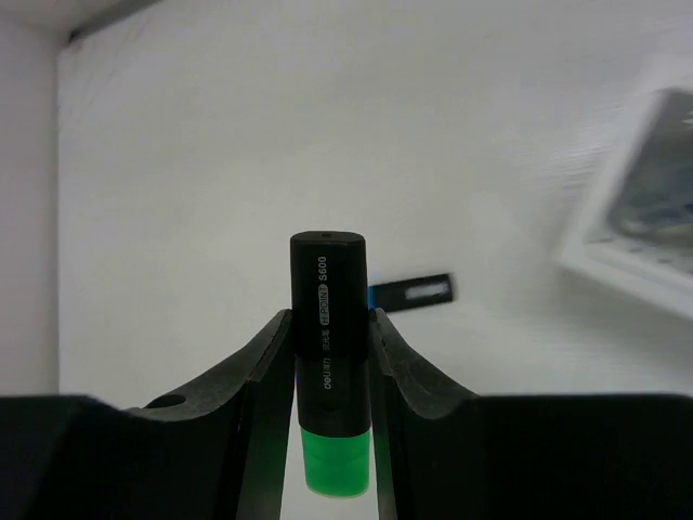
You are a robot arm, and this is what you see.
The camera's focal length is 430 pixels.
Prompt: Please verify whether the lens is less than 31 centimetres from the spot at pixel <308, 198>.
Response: No

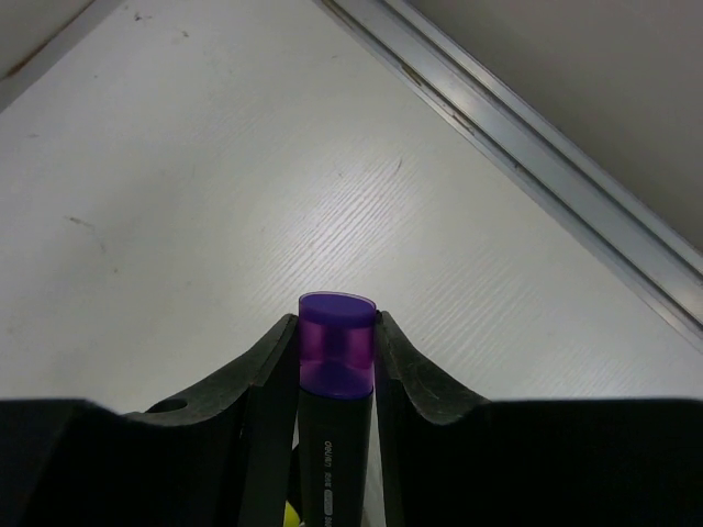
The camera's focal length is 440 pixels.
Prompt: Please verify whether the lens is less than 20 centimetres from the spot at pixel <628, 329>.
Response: No

